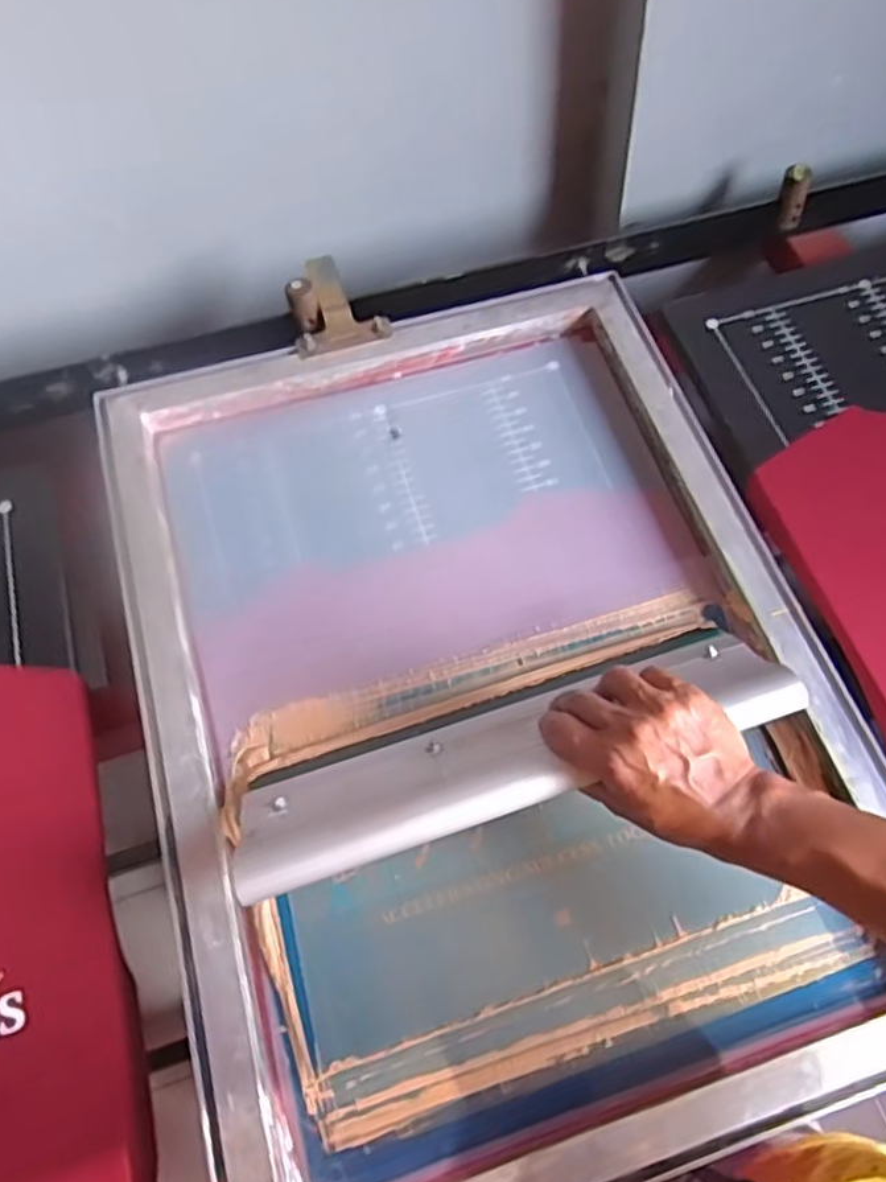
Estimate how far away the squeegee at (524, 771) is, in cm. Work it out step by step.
Edges: (231, 859), (780, 665)
Physical span ≈ 37.2 cm
Span in pixels = √((780 − 231)² + (859 − 665)²) = 582 px
Focal length ≈ 810 px
Depth = focal length × physical span / span in pixels = 810 × 37.2 / 582 = 51.8 cm
